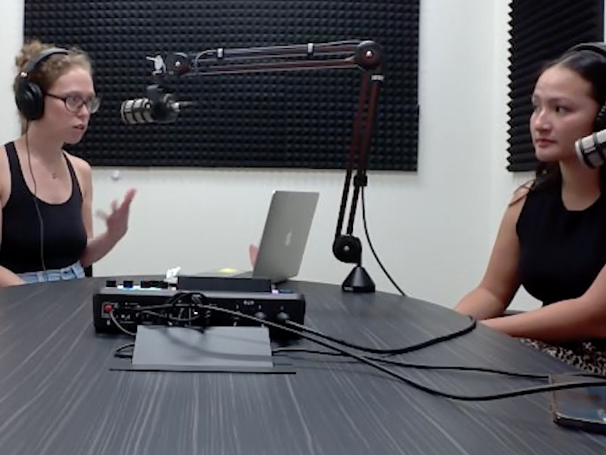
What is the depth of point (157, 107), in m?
1.701
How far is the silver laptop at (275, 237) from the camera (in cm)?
177.7
